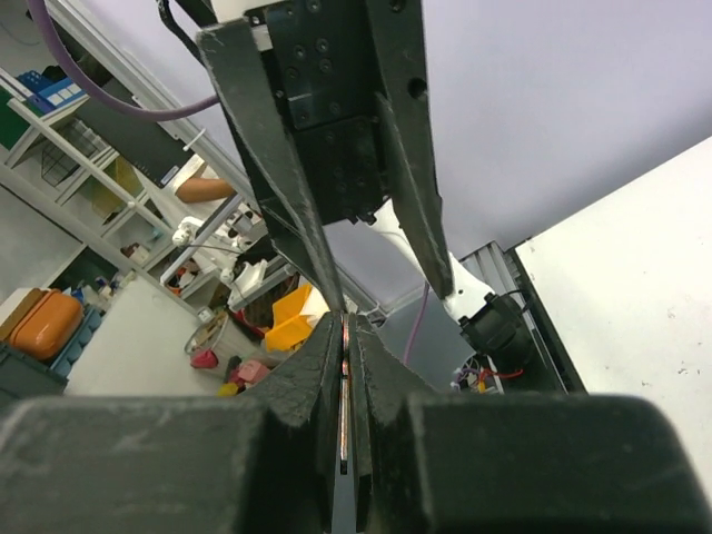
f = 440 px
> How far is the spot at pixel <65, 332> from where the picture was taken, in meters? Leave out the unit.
2.24
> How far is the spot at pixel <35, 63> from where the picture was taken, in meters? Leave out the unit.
2.78
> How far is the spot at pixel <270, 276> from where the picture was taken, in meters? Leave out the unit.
1.51
